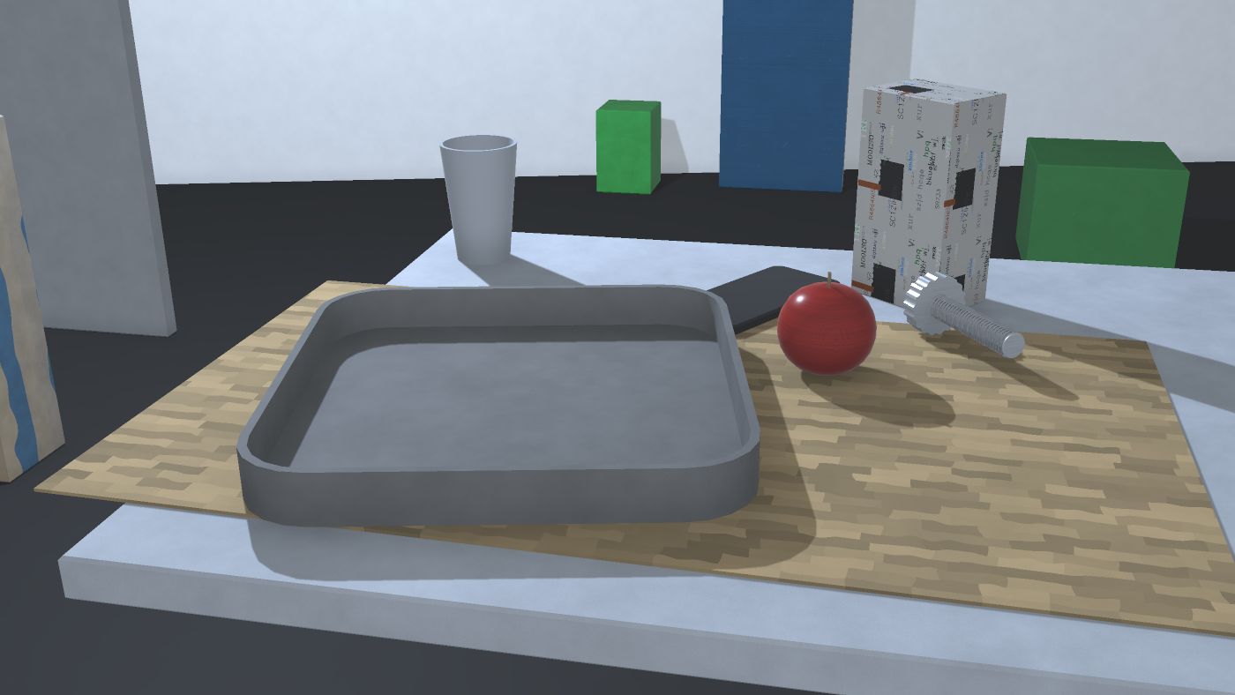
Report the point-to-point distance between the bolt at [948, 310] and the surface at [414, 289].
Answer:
Approx. 41.2 cm
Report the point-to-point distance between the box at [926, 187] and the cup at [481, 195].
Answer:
Approx. 39.1 cm
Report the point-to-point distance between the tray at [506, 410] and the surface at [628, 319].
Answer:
Approx. 18.3 cm
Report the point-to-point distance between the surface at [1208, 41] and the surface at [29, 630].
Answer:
Approx. 406.4 cm
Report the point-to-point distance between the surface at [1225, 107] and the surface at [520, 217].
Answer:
Approx. 251.5 cm
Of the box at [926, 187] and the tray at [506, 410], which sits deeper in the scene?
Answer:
The box
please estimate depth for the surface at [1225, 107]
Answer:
Approx. 440.4 cm
